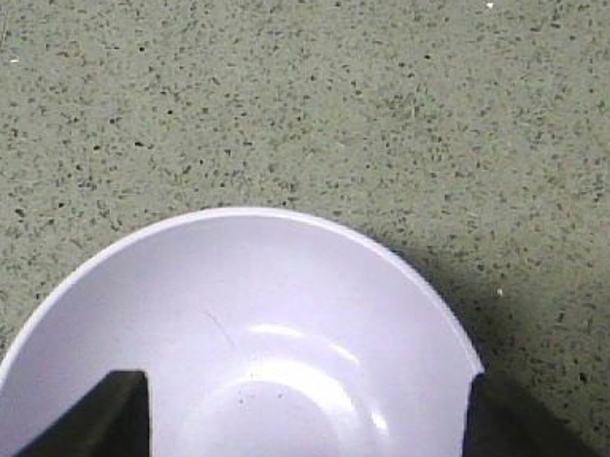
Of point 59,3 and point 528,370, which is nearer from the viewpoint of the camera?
point 528,370

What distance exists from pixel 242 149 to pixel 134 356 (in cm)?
9.1

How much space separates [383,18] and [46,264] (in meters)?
0.159

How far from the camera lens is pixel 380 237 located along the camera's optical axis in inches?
10.93

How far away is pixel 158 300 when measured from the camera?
0.234 metres

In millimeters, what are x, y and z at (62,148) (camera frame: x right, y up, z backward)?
(-91, 30, -298)

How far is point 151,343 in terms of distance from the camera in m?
0.239

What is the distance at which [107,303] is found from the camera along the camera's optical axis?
225 mm

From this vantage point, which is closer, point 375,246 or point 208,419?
point 375,246

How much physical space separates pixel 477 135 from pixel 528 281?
5.9 cm

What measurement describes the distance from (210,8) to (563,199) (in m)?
0.156

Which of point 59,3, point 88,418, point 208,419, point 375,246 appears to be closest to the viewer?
point 88,418

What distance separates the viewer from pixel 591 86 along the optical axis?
0.300 m

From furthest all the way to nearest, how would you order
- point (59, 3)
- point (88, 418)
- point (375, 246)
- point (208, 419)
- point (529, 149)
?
point (59, 3), point (529, 149), point (208, 419), point (375, 246), point (88, 418)

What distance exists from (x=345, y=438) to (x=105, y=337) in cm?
7.8

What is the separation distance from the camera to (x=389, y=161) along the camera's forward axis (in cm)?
29.0

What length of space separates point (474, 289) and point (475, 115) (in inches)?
2.73

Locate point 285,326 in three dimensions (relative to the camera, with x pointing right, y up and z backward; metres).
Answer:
(-0.006, -0.031, -0.246)

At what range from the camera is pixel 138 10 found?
0.321m

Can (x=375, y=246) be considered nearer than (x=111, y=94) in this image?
Yes

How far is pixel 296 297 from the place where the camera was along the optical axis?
0.240m

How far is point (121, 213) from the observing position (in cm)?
28.6

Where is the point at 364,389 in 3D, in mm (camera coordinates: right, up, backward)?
(18, -49, -238)
